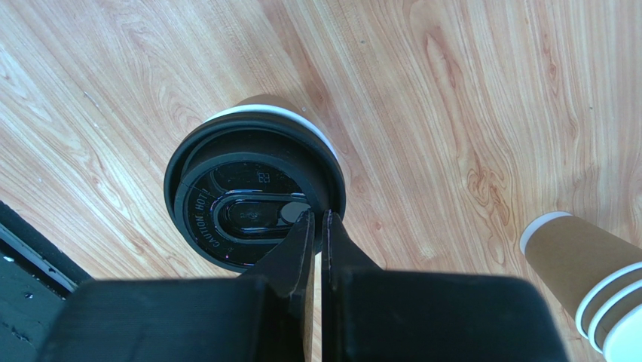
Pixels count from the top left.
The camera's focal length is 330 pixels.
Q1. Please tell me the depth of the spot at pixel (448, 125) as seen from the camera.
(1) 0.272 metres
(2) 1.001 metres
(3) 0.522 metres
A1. 1

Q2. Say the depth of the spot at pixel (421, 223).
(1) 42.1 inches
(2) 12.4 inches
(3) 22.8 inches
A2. 2

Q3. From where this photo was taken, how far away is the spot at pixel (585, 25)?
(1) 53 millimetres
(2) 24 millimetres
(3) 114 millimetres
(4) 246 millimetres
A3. 4

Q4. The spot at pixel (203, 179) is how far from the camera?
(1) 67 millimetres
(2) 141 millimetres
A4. 2

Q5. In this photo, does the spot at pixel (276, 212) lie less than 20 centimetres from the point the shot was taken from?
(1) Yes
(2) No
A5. 1

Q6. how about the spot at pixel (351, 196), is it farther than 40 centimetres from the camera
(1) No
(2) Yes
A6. 1

